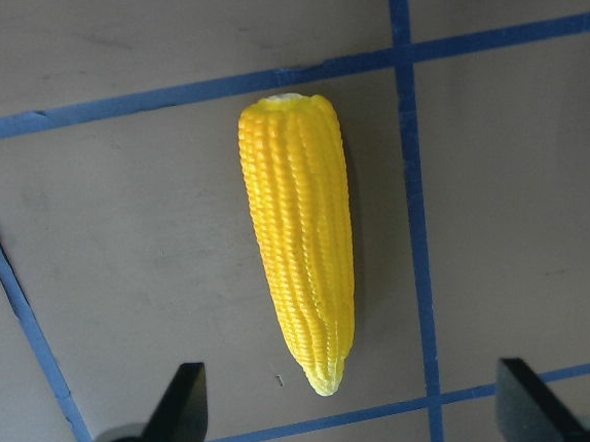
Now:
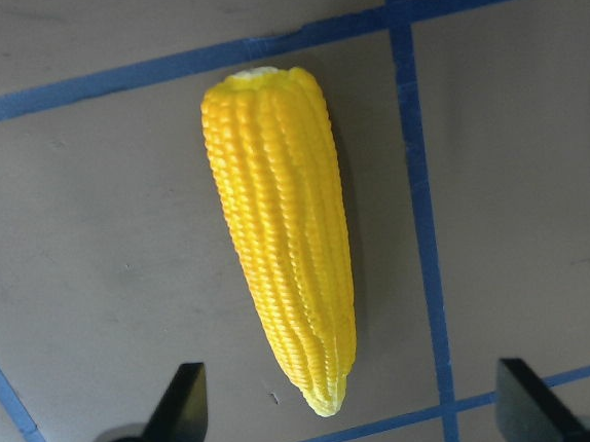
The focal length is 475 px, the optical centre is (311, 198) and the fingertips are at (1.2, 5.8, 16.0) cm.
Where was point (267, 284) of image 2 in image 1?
[283, 271]
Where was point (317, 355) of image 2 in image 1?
[320, 335]
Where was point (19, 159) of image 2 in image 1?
[82, 158]
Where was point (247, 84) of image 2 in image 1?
[277, 106]
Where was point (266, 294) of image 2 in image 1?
[281, 280]
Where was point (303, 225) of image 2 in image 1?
[315, 223]
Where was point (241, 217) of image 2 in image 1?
[264, 213]
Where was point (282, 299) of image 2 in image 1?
[294, 285]
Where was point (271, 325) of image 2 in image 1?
[283, 307]
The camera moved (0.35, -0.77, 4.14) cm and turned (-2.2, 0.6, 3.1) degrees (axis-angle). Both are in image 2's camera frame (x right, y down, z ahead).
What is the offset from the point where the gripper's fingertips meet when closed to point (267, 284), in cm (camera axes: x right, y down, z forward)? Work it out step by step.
In image 1: (283, 271)
Lens distortion: small
With the camera's turn undone = (283, 271) rotated by (2.2, -0.6, -3.1) degrees = (282, 254)
Parallax in y = 254 - 284 = -30 px
Pixels from centre = 254 - 198 = 56 px
Depth = (focal length * move down - pixels from centre * move ahead) / parallax = (475 * (-0.77) - 56 * 4.14) / (-30) = (-365.75 - 231.84) / (-30) = -597.59 / (-30) = 19.9 cm
Right of the camera = (x - centre x) * depth / focal length = (267 - 311) * 19.9 / 475 = -1.8 cm
Down from the camera = (y - centre y) * depth / focal length = (284 - 198) * 19.9 / 475 = 3.6 cm
Offset = (right, down, depth) - fingertips = (-1.8, 3.6, 19.9) - (1.2, 5.8, 16.0) = (-3.0, -2.2, 3.9) cm
Between the fingers? no
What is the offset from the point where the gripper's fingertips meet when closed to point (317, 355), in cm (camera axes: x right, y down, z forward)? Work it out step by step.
In image 1: (320, 335)
Lens distortion: small
With the camera's turn undone = (320, 335) rotated by (2.2, -0.6, -3.1) degrees = (322, 315)
Parallax in y = 315 - 355 = -40 px
Pixels from centre = 315 - 198 = 117 px
Depth = (focal length * move down - pixels from centre * move ahead) / parallax = (475 * (-0.77) - 117 * 4.14) / (-40) = (-365.75 - 484.38) / (-40) = -850.13 / (-40) = 21.3 cm
Right of the camera = (x - centre x) * depth / focal length = (317 - 311) * 21.3 / 475 = 0.3 cm
Down from the camera = (y - centre y) * depth / focal length = (355 - 198) * 21.3 / 475 = 7.0 cm
Offset = (right, down, depth) - fingertips = (0.3, 7.0, 21.3) - (1.2, 5.8, 16.0) = (-0.9, 1.2, 5.3) cm
Between the fingers? no
